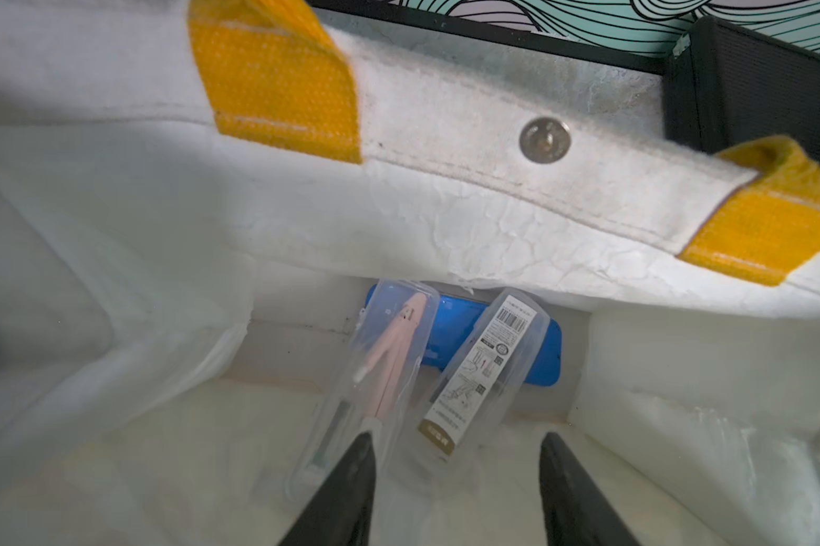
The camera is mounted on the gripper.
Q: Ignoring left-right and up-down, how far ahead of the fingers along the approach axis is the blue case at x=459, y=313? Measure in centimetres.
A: 14.9 centimeters
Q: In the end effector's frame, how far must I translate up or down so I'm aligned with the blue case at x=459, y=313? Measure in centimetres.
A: Down 7.2 centimeters
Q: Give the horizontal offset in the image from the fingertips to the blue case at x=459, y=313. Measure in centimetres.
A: Right 0.1 centimeters
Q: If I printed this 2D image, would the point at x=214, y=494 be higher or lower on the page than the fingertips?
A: Lower
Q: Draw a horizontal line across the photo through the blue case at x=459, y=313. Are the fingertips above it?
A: No
